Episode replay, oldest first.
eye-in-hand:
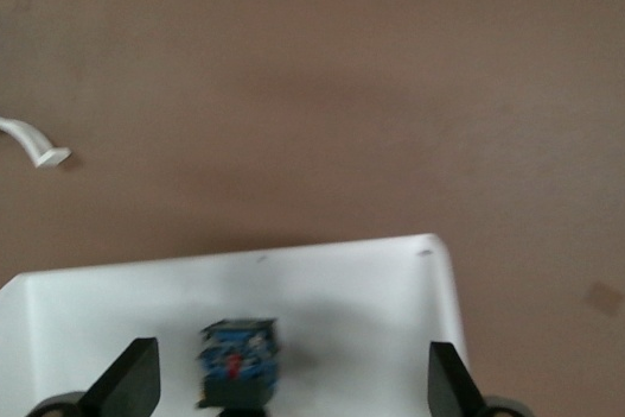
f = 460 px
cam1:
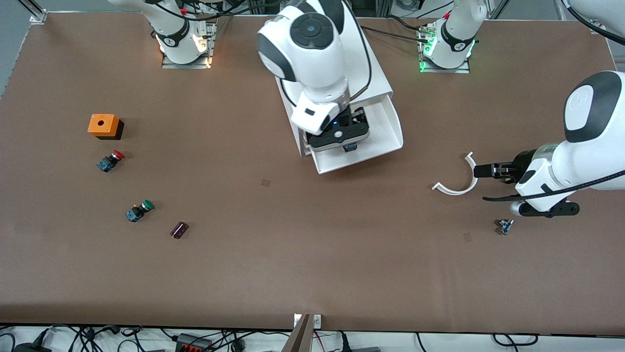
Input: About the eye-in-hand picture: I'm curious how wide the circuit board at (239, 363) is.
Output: about 0.042 metres
